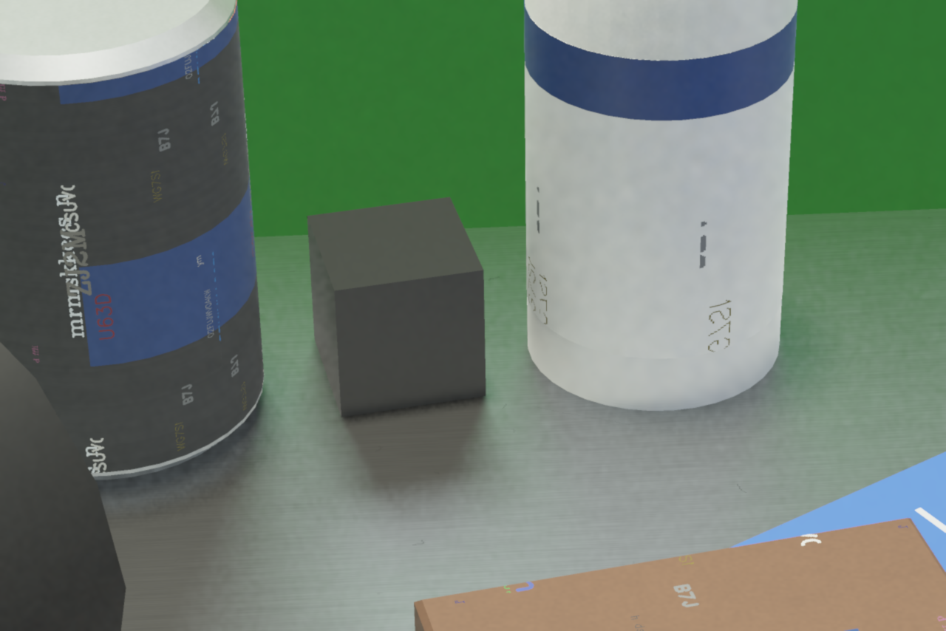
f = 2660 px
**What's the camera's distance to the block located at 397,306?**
about 62.6 cm

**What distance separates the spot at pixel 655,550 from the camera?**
about 59.3 cm

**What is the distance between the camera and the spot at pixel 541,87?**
about 61.1 cm

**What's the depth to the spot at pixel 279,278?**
about 69.3 cm

